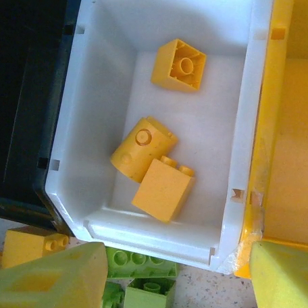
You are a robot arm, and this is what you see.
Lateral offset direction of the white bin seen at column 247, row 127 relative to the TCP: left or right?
right
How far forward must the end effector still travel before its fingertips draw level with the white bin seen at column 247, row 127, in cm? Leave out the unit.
6.6
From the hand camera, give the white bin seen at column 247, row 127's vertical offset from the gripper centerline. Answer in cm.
up 2.4
